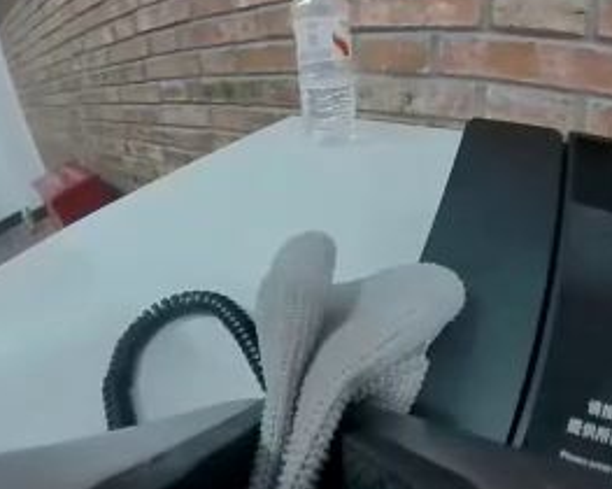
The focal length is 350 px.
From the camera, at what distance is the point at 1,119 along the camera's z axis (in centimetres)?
176.3

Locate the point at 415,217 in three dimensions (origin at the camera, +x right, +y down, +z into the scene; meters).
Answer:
(0.091, -0.022, 0.284)

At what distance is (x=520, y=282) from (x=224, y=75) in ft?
2.23

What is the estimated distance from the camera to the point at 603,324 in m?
0.10

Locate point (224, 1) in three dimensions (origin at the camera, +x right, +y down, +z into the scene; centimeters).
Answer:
(-14.6, -44.3, 54.7)

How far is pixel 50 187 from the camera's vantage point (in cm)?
111.8

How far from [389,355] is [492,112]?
424 mm

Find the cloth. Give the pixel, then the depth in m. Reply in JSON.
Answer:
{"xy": [343, 324], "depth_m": 0.110}

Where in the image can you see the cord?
(119, 376)

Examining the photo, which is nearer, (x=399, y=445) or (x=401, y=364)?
(x=399, y=445)

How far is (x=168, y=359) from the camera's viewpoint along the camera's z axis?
183 mm

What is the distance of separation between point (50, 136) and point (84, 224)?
182.5 cm

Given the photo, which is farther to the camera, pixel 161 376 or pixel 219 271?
pixel 219 271

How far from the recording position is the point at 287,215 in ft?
1.01

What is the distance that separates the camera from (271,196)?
0.34 metres

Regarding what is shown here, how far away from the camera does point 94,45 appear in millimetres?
882

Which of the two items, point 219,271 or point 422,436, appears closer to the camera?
point 422,436

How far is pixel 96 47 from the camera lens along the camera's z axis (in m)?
0.88

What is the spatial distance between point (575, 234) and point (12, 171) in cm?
283.5
